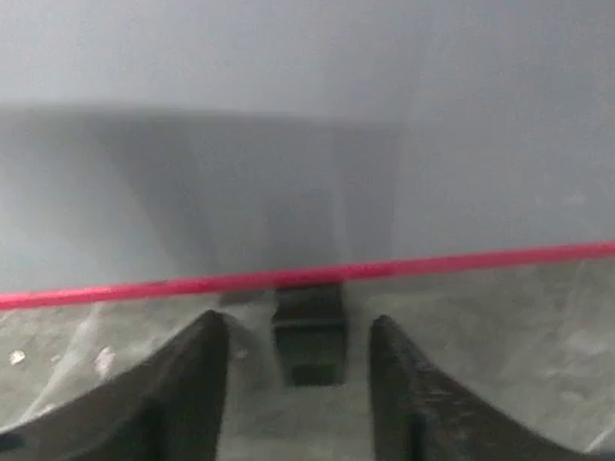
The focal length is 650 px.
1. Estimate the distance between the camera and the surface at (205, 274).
14.9 cm
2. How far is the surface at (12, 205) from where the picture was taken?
14.4 cm
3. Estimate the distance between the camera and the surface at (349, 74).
14.2 cm
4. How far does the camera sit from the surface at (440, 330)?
15.7 cm
